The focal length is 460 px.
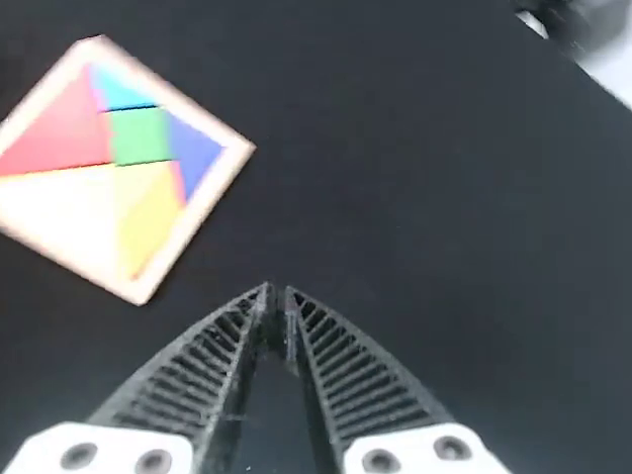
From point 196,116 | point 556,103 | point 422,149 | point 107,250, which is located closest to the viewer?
point 107,250

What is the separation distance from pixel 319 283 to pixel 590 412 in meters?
0.226

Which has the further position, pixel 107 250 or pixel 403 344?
pixel 403 344

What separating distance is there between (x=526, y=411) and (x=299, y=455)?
0.542ft

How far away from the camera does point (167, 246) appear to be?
27.9 cm

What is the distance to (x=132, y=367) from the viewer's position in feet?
0.858

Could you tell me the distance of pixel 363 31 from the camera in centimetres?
35.1

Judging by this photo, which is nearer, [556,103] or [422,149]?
[422,149]

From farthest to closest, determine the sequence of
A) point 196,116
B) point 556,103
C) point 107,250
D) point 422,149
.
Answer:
1. point 556,103
2. point 422,149
3. point 196,116
4. point 107,250

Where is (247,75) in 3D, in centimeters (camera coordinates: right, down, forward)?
(-4.8, -11.2, 31.6)

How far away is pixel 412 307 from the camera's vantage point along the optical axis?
318 millimetres

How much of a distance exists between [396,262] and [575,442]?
0.603 ft

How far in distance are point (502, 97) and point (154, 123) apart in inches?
10.73

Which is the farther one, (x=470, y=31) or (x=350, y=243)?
(x=470, y=31)

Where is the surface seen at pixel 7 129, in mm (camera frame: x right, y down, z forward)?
(-179, -62, 264)

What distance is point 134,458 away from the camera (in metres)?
0.072

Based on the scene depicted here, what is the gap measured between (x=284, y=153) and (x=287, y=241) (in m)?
0.061

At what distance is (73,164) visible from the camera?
0.892 feet

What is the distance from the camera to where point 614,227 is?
1.261 ft

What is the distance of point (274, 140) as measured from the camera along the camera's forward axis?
0.313 meters

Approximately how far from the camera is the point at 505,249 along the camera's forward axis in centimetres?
35.0

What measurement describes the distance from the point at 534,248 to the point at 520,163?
6.9 centimetres

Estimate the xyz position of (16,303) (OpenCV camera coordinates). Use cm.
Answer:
(-16.4, 3.6, 25.1)
